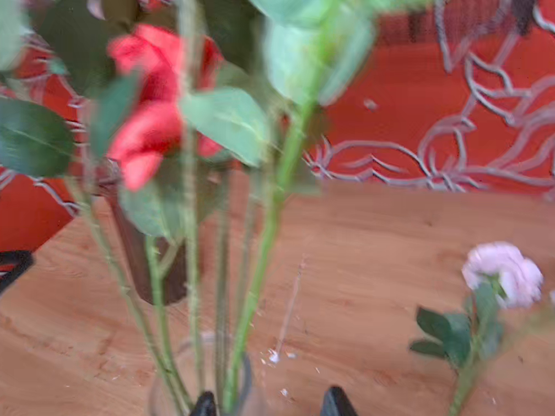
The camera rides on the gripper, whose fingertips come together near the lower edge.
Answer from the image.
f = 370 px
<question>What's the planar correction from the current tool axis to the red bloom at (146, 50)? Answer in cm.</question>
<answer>left 5.8 centimeters, up 6.5 centimeters</answer>
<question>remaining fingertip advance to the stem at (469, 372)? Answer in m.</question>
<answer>0.206 meters</answer>
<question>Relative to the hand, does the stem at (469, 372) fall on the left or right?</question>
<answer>right</answer>
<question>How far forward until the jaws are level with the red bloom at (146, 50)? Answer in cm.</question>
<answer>12.9 centimeters</answer>
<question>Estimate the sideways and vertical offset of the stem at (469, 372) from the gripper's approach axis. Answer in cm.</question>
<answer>right 21.2 centimeters, down 24.5 centimeters</answer>
